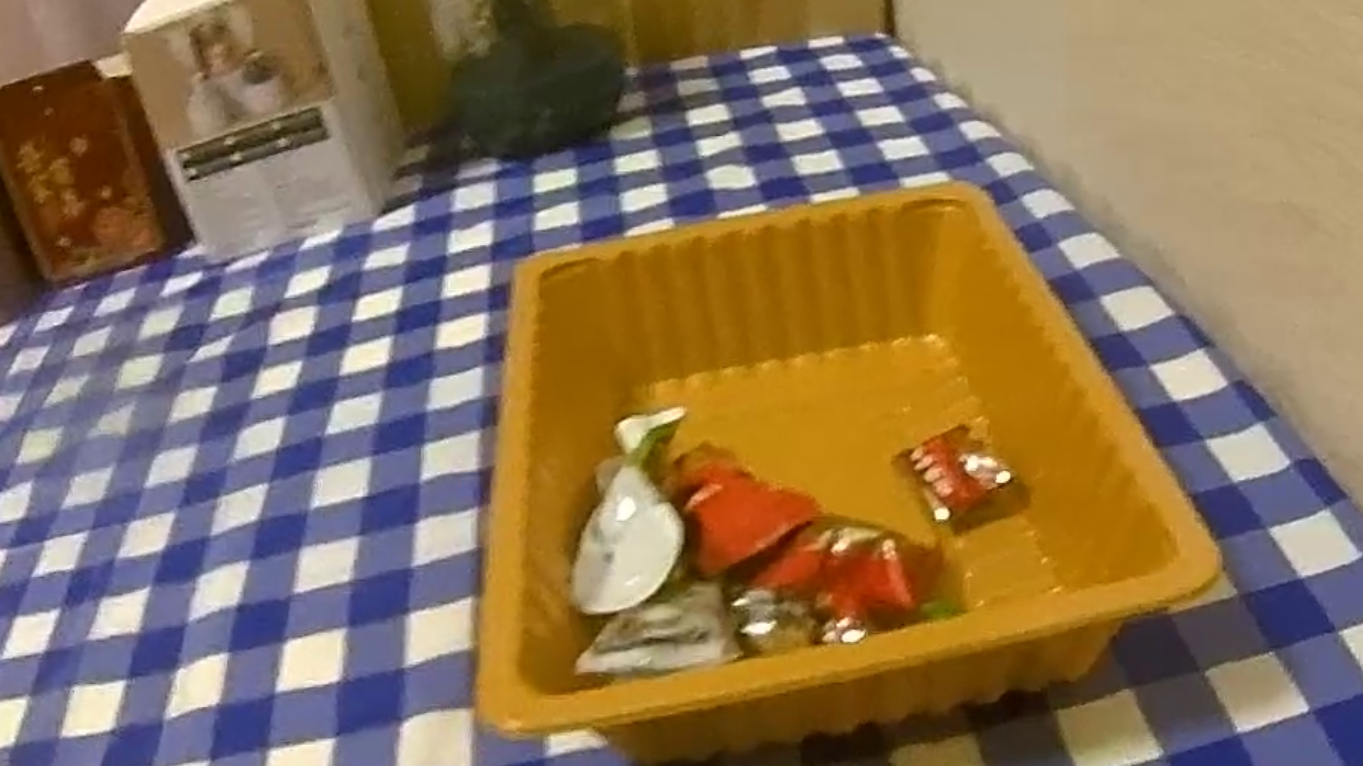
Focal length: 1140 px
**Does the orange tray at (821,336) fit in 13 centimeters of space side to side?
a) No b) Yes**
a

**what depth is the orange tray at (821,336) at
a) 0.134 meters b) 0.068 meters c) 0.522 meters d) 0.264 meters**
c

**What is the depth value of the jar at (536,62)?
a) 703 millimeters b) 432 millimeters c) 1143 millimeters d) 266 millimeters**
a

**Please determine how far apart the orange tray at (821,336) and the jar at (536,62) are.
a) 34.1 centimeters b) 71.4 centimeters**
a

